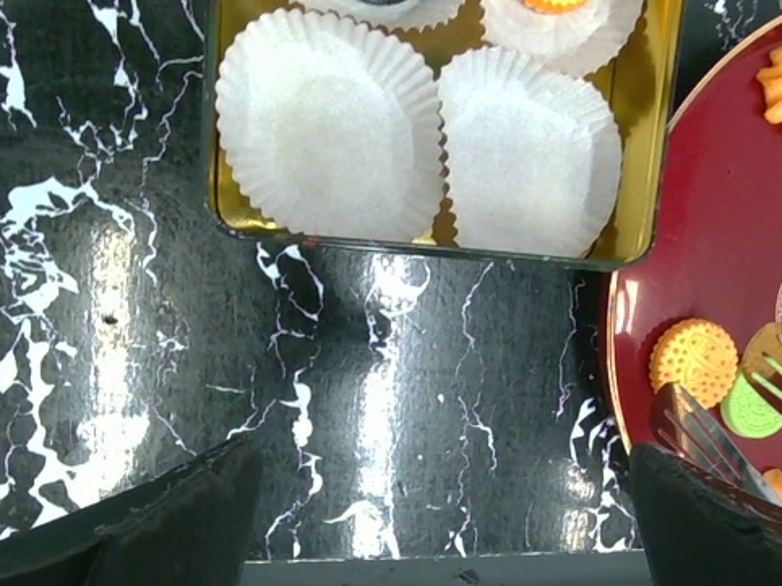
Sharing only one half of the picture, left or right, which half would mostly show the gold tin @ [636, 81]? right
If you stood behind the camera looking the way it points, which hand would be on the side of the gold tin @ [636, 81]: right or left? right
